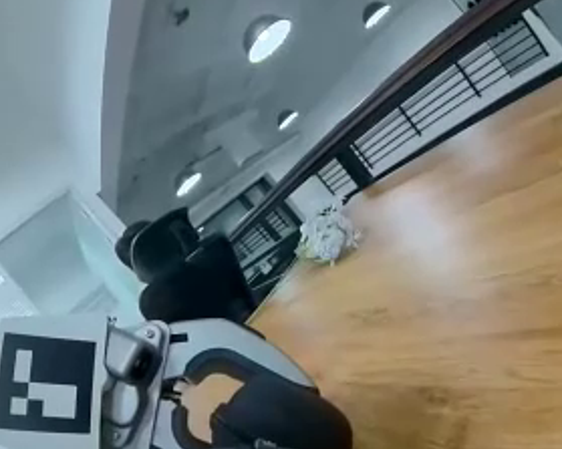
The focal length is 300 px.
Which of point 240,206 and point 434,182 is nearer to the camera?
point 434,182

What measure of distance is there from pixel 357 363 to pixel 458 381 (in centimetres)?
10.8

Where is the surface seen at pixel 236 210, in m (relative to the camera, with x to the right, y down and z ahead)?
(-0.920, -0.308, 6.395)

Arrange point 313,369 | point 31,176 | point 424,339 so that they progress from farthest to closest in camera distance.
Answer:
1. point 31,176
2. point 313,369
3. point 424,339

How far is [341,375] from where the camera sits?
0.26m

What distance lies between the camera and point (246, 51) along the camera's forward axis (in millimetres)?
2808

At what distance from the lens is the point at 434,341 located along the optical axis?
0.712 feet

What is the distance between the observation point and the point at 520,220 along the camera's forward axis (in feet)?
0.87

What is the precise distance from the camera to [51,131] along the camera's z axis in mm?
2095

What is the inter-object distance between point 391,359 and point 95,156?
2.65m

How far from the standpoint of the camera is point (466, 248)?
0.974ft

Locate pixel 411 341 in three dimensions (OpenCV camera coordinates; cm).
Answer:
(11.4, 9.5, 23.6)

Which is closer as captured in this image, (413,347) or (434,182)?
(413,347)

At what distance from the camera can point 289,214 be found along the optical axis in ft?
22.57

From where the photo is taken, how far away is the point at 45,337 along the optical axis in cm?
12.7

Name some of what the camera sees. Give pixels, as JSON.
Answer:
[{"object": "case", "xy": [278, 419]}]

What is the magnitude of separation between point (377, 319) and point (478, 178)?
281 mm

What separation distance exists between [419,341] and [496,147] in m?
0.41
